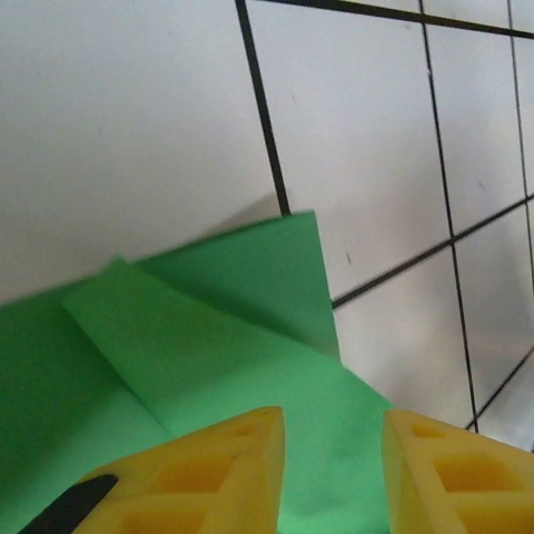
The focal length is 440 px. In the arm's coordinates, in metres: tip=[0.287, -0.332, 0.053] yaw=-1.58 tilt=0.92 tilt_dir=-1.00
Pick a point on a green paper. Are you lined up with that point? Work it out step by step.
Green paper: pixel (201, 366)
Spot straight below the gripper: (223, 392)
Gap right in the picture ≈ -0.006 m
Gap up in the picture ≈ 0.008 m
Picture right, in the arm's axes = (cos(yaw), sin(yaw)) = (cos(-1.58), sin(-1.58)) = (-0.009, -1.000)
Picture up, in the arm's axes = (-sin(yaw), cos(yaw)) = (1.000, -0.009)
Move = gap right × picture right + gap up × picture up = -0.006 × (-0.009, -1.000) + 0.008 × (1.000, -0.009) = (0.008, 0.006) m
Target = tip + move = (0.287, -0.332) + (0.008, 0.006) = (0.295, -0.326) m
Distance to move = √(0.008² + 0.006²) = 0.010 m
Lined up (within 0.02 m)? 0.010 < 0.02, so yes
